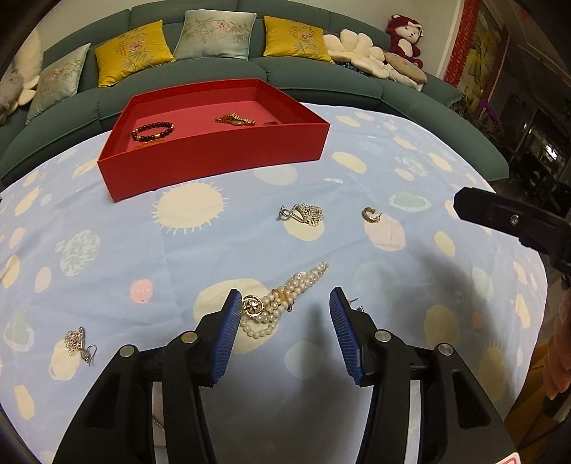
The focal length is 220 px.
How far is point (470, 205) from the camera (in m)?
0.09
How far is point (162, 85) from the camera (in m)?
0.58
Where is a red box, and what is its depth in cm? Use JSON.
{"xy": [214, 157], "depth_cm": 19.1}
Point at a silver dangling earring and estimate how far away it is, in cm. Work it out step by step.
Position in the image: (303, 213)
Opposite edges: (280, 209), (323, 218)
Apparent span = sqrt((323 - 280)**2 + (218 - 209)**2) = 44 px
Real span ~ 3.8 cm
Distance from the camera = focal length * real span / apparent span = 220 * 3.8 / 44 = 19.0 cm
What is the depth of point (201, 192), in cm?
19.0
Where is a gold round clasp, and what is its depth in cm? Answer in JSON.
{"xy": [253, 306], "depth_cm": 13.2}
